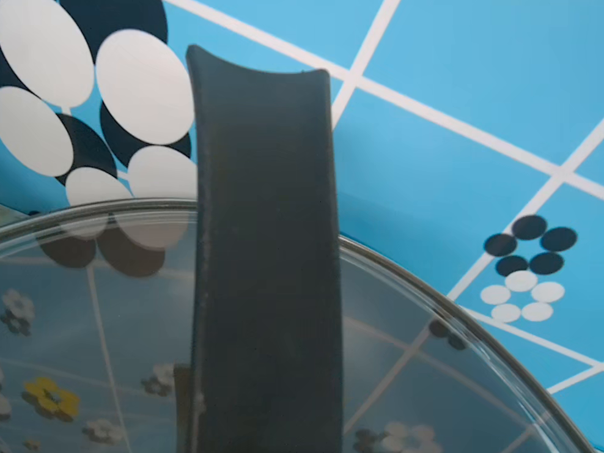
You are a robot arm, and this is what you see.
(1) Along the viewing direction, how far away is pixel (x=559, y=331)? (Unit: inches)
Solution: 10.5
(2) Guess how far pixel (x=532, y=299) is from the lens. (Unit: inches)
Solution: 10.0
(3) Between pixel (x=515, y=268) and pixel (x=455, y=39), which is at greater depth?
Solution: pixel (x=515, y=268)
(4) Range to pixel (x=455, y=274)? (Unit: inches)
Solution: 10.0
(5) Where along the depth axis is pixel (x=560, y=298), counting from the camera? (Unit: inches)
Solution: 9.9
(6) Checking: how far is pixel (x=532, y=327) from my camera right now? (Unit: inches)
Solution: 10.5
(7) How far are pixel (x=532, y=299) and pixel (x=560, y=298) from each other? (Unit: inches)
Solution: 0.5
